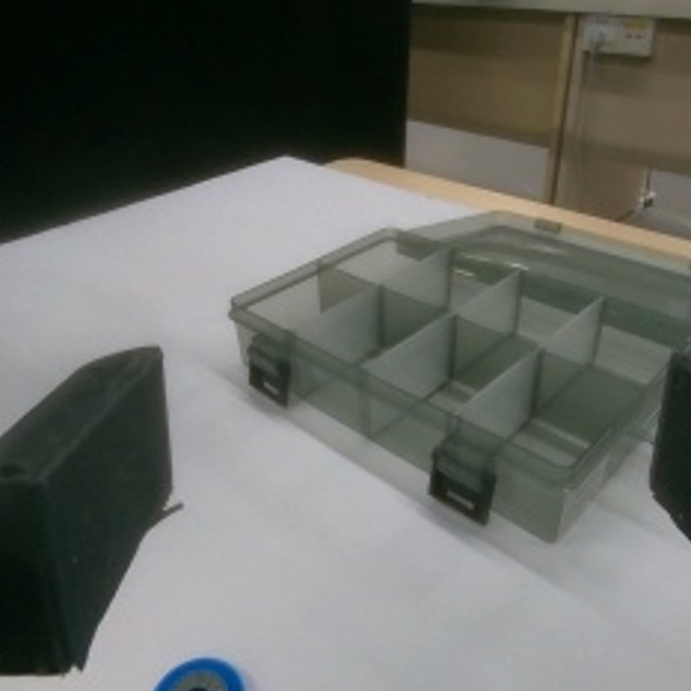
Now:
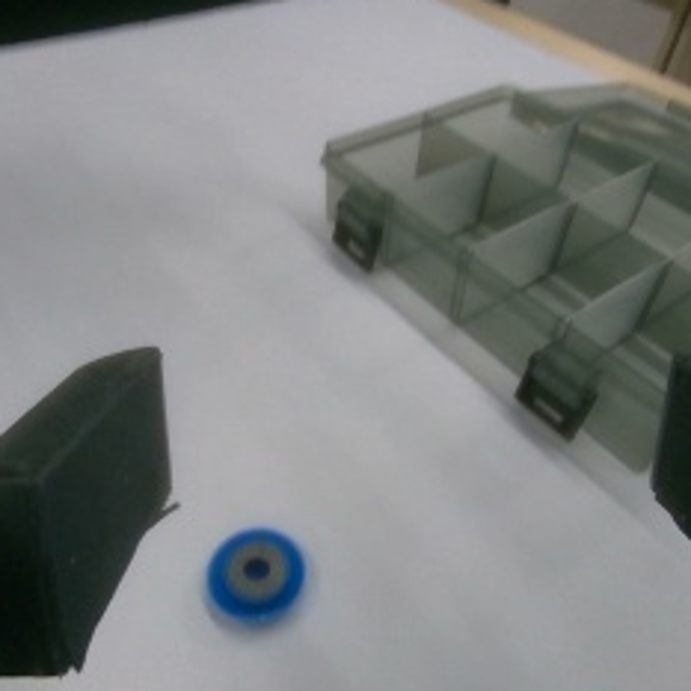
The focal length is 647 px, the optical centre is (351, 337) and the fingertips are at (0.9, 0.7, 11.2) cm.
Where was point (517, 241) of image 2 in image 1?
[410, 356]
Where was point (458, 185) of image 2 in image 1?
[354, 317]
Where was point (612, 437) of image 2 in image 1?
[522, 514]
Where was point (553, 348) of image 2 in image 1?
[449, 441]
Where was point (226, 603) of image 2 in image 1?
out of view
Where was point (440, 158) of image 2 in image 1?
[336, 296]
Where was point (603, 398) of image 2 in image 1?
[504, 479]
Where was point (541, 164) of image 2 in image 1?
[426, 287]
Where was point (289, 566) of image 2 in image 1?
[227, 689]
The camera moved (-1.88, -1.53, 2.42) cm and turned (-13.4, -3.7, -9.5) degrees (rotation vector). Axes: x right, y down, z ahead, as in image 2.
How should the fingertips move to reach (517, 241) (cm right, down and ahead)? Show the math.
Match in image 1: (410, 356)
Lens distortion: small
Corrected for the turn = (410, 356) rotated by (13.4, 3.7, 9.5) degrees = (463, 216)
Parallax in x = 463 - 517 = -54 px
Pixels from centre = 463 - 351 = 112 px
Depth = (focal length * move right - pixels from centre * move ahead) / parallax = (647 * (-1.88) - 112 * 2.42) / (-54) = (-1216.36 - 271.04) / (-54) = -1487.4 / (-54) = 27.5 cm
Right of the camera = (x - centre x) * depth / focal length = (517 - 351) * 27.5 / 647 = 7.1 cm
Down from the camera = (y - centre y) * depth / focal length = (241 - 337) * 27.5 / 647 = -4.1 cm
Offset = (right, down, depth) - fingertips = (7.1, -4.1, 27.5) - (0.9, 0.7, 11.2) = (6.2, -4.8, 16.3) cm
Between the fingers? no
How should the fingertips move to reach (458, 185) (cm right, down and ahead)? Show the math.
Match in image 1: (354, 317)
Lens distortion: small
Corrected for the turn = (354, 317) rotated by (13.4, 3.7, 9.5) degrees = (413, 166)
Parallax in x = 413 - 458 = -45 px
Pixels from centre = 413 - 351 = 62 px
Depth = (focal length * move right - pixels from centre * move ahead) / parallax = (647 * (-1.88) - 62 * 2.42) / (-45) = (-1216.36 - 150.04) / (-45) = -1366.4 / (-45) = 30.4 cm
Right of the camera = (x - centre x) * depth / focal length = (458 - 351) * 30.4 / 647 = 5.0 cm
Down from the camera = (y - centre y) * depth / focal length = (185 - 337) * 30.4 / 647 = -7.1 cm
Offset = (right, down, depth) - fingertips = (5.0, -7.1, 30.4) - (0.9, 0.7, 11.2) = (4.1, -7.8, 19.2) cm
Between the fingers? no
